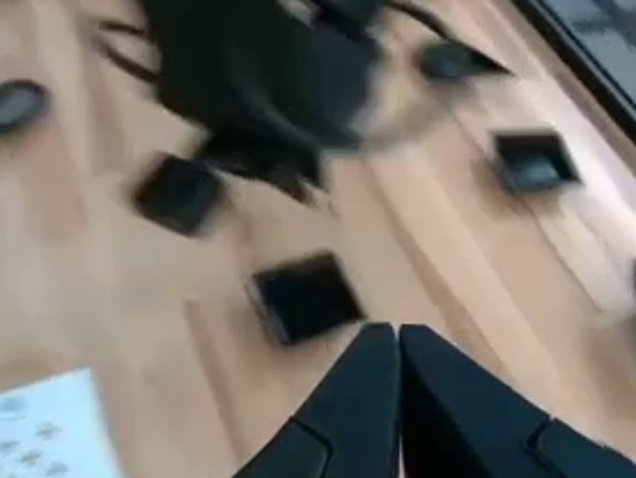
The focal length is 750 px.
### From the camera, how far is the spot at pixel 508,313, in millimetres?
523 mm

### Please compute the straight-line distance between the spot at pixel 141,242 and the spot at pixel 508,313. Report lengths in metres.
0.267 m

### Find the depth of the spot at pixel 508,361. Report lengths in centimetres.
50.0 cm

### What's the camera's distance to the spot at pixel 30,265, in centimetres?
52.3 cm

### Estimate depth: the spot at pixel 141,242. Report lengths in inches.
21.3 in

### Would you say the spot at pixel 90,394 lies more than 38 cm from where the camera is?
nope

